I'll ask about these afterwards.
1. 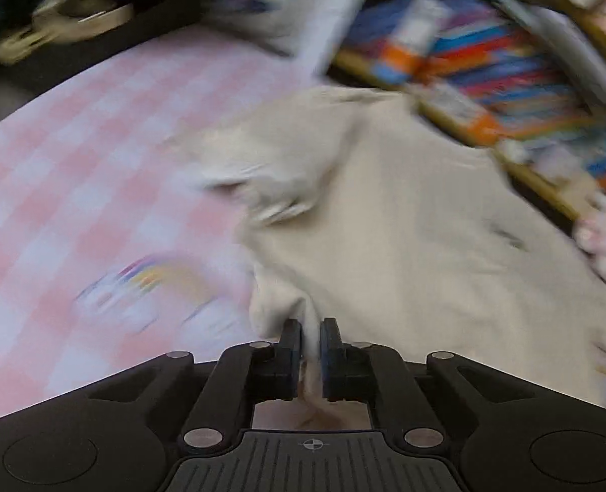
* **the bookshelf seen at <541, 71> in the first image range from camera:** 50cm
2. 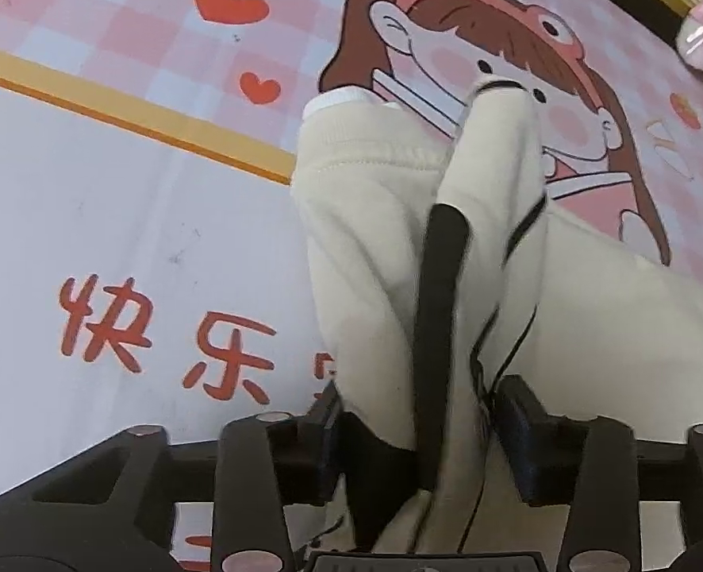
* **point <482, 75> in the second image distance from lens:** 28cm
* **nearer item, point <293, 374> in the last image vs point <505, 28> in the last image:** point <293, 374> in the last image
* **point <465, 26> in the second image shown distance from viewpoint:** 30cm
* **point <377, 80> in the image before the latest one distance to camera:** 52cm
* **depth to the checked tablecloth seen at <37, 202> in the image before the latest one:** 19cm
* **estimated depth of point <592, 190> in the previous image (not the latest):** 57cm
